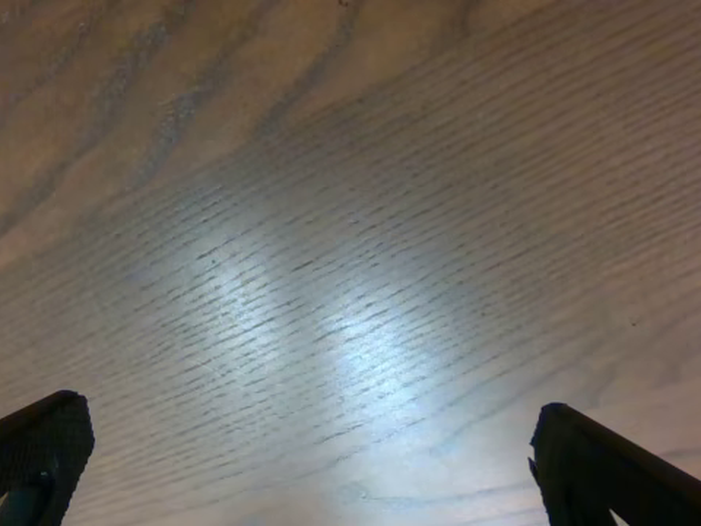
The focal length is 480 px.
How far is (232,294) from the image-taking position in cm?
19.2

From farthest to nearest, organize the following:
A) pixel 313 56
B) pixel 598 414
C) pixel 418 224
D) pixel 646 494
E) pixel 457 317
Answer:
1. pixel 598 414
2. pixel 457 317
3. pixel 418 224
4. pixel 313 56
5. pixel 646 494

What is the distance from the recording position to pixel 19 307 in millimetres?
188

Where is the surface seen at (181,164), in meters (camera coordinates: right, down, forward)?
(-0.061, -0.036, 0.165)

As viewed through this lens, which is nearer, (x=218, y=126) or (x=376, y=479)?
(x=218, y=126)

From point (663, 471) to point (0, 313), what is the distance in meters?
0.227

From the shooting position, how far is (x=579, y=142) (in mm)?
172

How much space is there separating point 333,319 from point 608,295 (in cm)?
11.3

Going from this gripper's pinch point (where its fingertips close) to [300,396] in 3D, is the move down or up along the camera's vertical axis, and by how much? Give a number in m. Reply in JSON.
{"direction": "down", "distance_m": 0.027}

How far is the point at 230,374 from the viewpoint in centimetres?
21.1

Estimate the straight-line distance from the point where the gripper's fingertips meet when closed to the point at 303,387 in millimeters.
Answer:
125

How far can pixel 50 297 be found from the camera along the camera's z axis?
18.7cm

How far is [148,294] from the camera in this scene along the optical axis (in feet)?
0.621

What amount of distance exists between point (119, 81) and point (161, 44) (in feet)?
0.064

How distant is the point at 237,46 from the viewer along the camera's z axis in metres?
0.149

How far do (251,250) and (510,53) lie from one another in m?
0.113

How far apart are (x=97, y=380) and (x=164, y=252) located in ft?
0.256

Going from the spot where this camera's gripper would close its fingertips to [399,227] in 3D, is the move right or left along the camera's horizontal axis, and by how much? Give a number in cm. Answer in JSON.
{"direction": "right", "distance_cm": 2.7}

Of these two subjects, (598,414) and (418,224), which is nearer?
(418,224)

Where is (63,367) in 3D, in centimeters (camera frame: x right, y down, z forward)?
(-13.1, 4.8, 20.4)

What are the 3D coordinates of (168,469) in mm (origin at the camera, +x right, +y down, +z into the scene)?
(-94, 107, 238)

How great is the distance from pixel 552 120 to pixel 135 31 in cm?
14.2

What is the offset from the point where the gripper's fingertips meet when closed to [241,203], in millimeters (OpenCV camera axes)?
(-32, -57, 80)

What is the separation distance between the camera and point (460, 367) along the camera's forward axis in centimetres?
21.6

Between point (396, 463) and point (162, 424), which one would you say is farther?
point (396, 463)

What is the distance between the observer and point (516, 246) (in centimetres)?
19.0

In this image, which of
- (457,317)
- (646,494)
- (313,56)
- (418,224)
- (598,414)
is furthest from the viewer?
(598,414)
